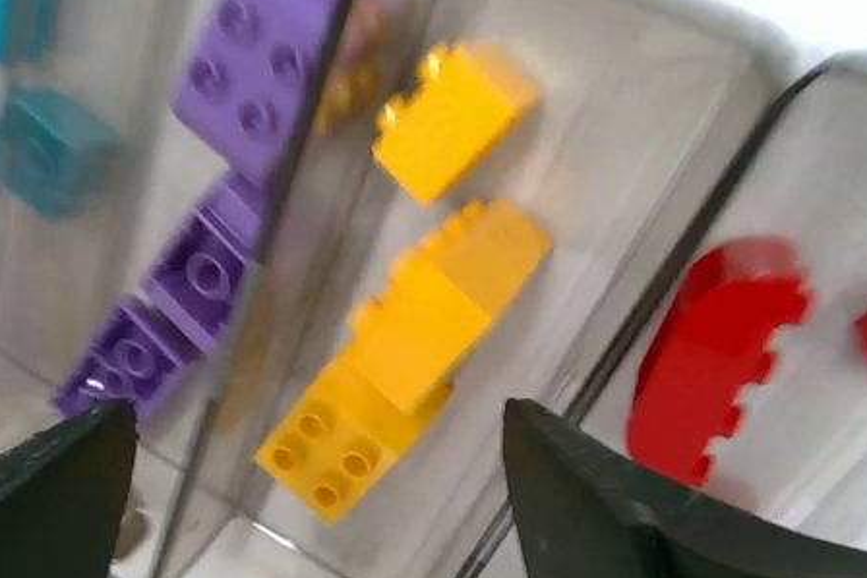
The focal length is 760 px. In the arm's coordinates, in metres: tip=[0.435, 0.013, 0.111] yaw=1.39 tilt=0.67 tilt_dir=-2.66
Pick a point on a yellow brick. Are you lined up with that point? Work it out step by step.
Yellow brick: pixel (473, 99)
Where the gripper would land, going straight down: (373, 361)
Offset right in the picture ≈ 0.013 m
Offset up in the picture ≈ 0.056 m
Picture right, in the arm's axes = (cos(yaw), sin(yaw)) = (cos(1.39), sin(1.39)) = (0.180, 0.984)
Picture up, in the arm's axes = (-sin(yaw), cos(yaw)) = (-0.984, 0.180)
Move = offset right × picture right + offset up × picture up = 0.013 × (0.180, 0.984) + 0.056 × (-0.984, 0.180) = (-0.053, 0.023) m
New position = tip + move = (0.435, 0.013) + (-0.053, 0.023) = (0.382, 0.036) m
Distance to move = √((-0.053)² + 0.023²) = 0.058 m
Lined up (within 0.02 m)? 0.058 ≥ 0.02, so no
